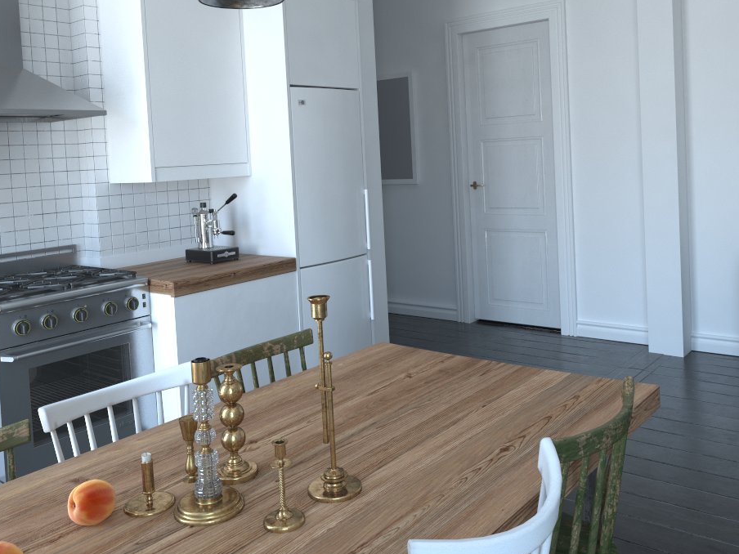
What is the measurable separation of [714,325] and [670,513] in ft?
7.55

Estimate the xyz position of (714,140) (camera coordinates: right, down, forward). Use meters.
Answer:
(2.23, -0.87, 4.54)

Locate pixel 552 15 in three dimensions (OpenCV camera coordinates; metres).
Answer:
(1.33, -1.90, 5.03)

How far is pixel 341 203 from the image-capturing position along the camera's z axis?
4139 millimetres

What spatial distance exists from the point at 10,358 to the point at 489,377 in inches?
75.6

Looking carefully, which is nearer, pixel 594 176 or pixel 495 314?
pixel 594 176

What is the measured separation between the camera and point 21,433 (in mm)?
1765

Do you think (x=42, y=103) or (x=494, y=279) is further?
(x=494, y=279)

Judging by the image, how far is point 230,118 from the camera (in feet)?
12.8

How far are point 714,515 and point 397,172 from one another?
396cm

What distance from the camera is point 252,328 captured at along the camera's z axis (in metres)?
3.73

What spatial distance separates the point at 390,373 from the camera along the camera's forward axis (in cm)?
235

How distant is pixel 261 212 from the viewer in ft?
13.3

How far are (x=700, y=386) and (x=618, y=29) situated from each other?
2.41 m

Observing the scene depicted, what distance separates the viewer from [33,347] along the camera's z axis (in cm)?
307

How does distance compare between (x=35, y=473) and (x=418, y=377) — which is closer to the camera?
(x=35, y=473)

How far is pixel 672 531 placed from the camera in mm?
2714

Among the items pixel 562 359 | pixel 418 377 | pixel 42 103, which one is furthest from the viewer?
pixel 562 359

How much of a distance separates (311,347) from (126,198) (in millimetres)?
1290

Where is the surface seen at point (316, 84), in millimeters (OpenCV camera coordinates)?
(-297, -1075, 3943)

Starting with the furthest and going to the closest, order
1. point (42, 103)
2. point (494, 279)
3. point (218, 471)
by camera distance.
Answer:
point (494, 279)
point (42, 103)
point (218, 471)

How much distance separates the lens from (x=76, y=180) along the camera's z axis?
3.81 metres

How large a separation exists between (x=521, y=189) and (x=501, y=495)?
4.28 meters
